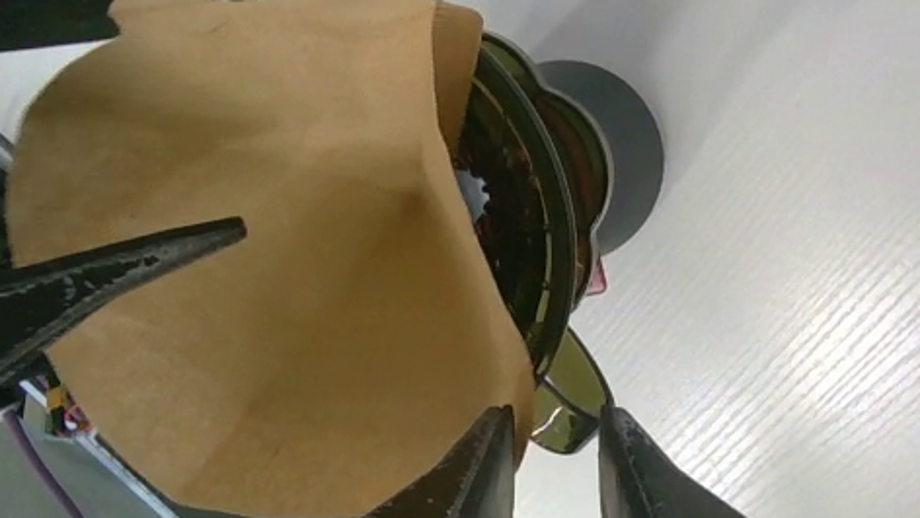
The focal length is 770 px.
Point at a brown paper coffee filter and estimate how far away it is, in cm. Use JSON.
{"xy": [299, 372], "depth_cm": 18.2}
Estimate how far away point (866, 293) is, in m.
0.336
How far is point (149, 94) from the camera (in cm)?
14.2
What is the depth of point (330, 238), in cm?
17.5
